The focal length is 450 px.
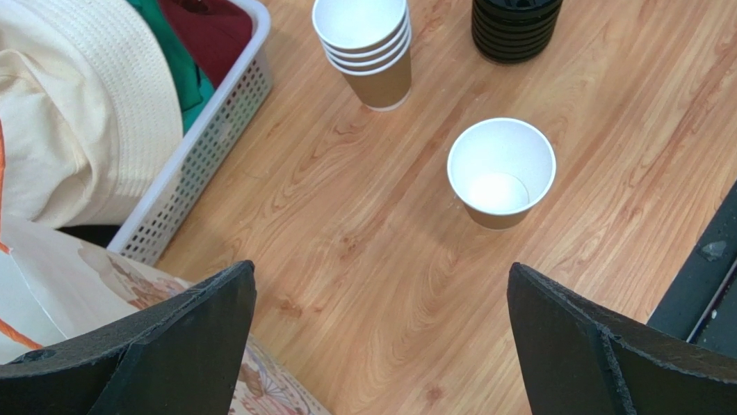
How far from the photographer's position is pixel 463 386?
0.409 meters

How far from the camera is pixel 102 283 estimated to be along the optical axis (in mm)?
294

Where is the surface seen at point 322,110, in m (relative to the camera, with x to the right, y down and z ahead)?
(-0.054, -0.116, 0.546)

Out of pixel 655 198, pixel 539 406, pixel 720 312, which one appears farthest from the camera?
pixel 655 198

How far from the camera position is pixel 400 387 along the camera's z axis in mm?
421

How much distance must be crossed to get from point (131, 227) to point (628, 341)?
43.4 centimetres

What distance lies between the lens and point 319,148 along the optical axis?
20.83 inches

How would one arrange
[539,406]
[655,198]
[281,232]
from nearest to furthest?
[539,406] < [655,198] < [281,232]

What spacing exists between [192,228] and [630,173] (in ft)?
1.565

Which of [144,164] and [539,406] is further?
[144,164]

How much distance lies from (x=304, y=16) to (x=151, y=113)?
263 millimetres

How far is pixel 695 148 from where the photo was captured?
43.2 cm

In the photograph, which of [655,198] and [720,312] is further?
[655,198]

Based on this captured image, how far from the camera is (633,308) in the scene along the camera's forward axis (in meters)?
0.397

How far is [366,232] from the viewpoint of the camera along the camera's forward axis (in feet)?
1.579

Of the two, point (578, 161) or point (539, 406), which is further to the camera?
point (578, 161)

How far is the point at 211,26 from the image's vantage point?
45.3cm

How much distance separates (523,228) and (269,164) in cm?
29.6

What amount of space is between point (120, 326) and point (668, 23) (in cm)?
58.8

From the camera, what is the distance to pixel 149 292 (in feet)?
1.161

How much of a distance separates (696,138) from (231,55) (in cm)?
46.9

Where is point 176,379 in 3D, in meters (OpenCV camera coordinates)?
(-0.040, 0.035, 0.093)

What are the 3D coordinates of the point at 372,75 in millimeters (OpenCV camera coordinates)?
(4, -128, 443)
